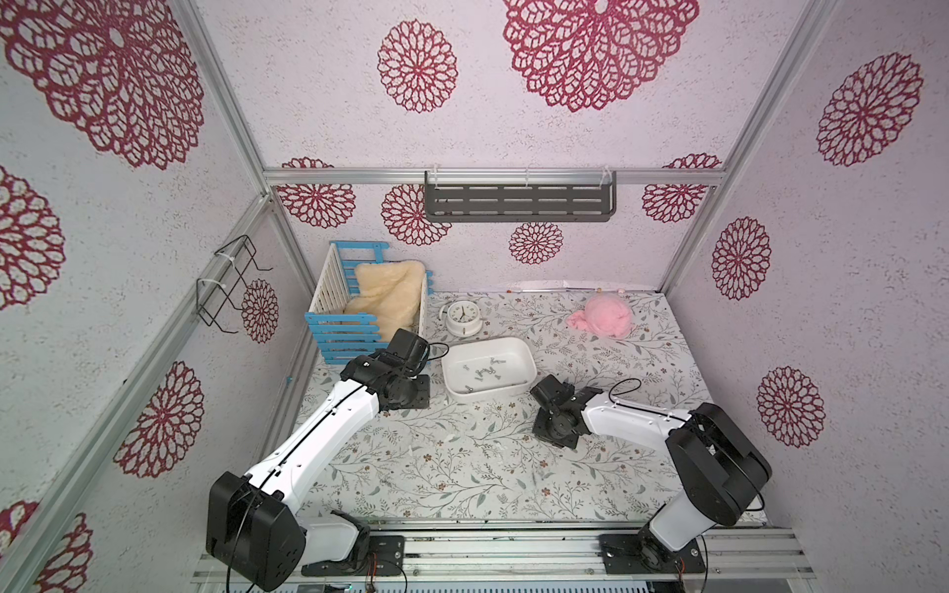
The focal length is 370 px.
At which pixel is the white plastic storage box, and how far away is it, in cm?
(473, 370), 104.2 cm
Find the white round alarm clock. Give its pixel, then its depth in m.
(461, 317), 1.116 m
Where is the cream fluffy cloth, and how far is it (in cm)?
(391, 291), 111.1 cm
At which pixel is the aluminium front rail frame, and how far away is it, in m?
(527, 555), 0.767 m
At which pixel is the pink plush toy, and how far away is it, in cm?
(607, 314), 107.3 cm
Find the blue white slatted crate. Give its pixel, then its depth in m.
(337, 332), 1.098 m
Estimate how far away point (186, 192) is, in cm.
71.7
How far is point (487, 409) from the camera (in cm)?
96.8
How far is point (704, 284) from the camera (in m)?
1.07
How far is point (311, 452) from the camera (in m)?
0.45
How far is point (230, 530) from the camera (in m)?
0.43
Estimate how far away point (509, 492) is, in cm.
83.6
